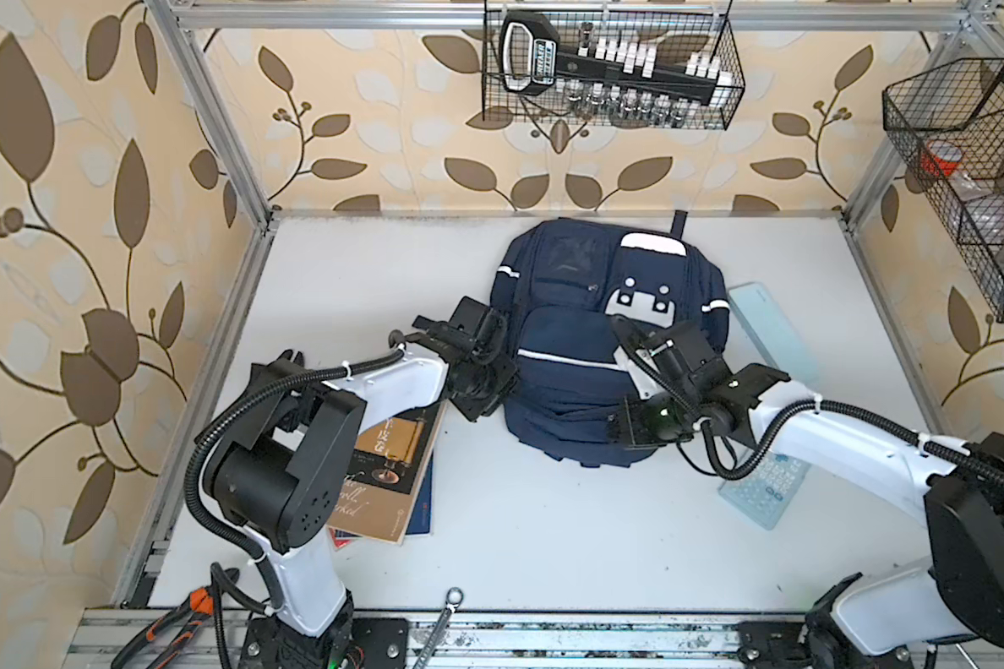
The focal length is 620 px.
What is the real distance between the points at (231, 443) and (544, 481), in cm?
50.9
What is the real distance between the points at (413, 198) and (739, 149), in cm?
62.9
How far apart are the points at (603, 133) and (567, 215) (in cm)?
19.0
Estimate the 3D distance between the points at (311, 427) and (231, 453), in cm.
6.5
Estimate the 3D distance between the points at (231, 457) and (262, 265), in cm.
73.1
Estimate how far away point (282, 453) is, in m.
0.515
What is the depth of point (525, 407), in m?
0.884
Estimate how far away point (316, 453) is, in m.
0.487
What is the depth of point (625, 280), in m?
1.047
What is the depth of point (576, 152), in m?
1.158
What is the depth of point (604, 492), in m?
0.893
